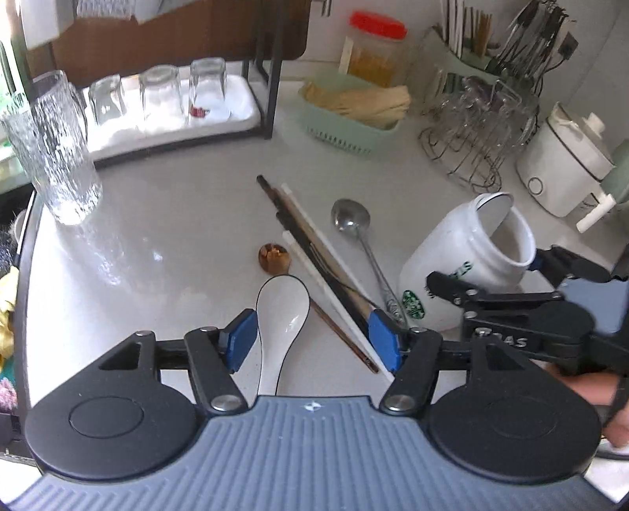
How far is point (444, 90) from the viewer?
1.338 ft

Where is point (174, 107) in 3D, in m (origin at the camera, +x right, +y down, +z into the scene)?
(-0.185, -0.184, 0.328)

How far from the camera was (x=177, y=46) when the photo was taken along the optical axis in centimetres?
28.0

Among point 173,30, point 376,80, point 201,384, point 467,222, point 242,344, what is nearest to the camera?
point 201,384

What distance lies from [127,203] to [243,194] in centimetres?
13.5

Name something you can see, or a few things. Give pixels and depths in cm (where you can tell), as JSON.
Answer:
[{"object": "wire glass stand", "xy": [476, 130]}, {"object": "red-lidded jar", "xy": [374, 51], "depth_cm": 37.6}, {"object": "green basket", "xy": [350, 114], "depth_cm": 35.4}, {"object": "white ceramic spoon", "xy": [281, 311], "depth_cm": 24.3}, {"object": "tall ribbed glass", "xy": [59, 149]}, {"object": "white cooker", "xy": [566, 157]}]

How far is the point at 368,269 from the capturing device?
0.968 feet

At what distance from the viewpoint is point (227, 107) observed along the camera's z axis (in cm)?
37.1

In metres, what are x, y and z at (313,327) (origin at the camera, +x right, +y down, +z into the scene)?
(-0.001, 0.070, 0.252)

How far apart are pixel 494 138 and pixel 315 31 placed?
352mm

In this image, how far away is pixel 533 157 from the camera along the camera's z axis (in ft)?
1.415

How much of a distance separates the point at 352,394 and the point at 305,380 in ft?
0.142

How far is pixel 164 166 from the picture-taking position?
12.35 inches

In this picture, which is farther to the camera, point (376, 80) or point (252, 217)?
point (376, 80)

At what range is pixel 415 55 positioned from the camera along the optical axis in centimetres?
41.3

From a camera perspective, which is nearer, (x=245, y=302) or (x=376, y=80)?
(x=245, y=302)

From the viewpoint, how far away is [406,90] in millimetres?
340

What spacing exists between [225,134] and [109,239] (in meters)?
0.188
